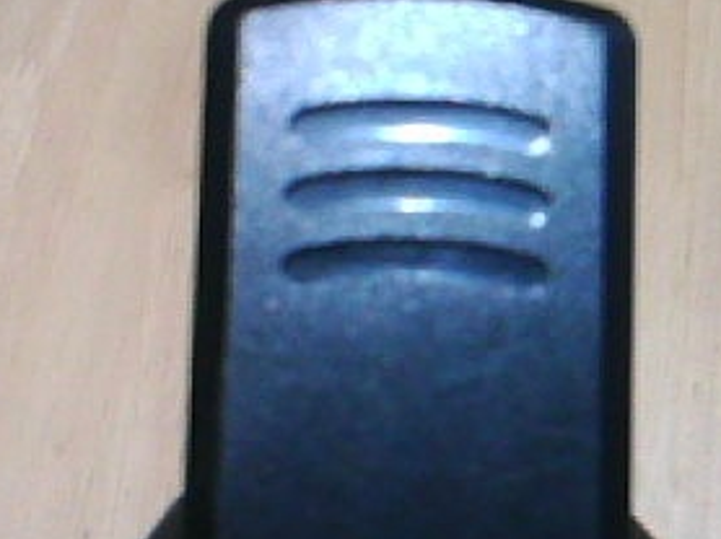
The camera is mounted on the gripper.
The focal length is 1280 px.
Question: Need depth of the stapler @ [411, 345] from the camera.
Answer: 0.085 m.

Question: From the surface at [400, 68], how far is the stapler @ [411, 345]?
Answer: 0.020 m.

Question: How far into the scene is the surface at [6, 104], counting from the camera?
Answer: 0.318 m.

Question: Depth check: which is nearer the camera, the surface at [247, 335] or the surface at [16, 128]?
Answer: The surface at [247, 335].

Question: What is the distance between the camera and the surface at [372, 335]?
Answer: 0.085 m.

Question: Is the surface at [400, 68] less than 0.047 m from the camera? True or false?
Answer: False.

